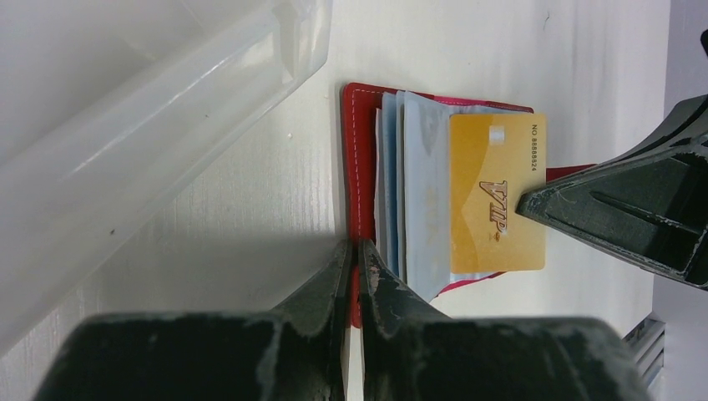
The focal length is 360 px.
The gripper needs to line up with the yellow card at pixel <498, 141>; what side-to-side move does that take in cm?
7.3 cm to the right.
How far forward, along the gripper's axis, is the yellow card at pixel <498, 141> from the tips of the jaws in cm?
About 6.0 cm.
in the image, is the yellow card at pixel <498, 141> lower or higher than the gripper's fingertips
Higher.
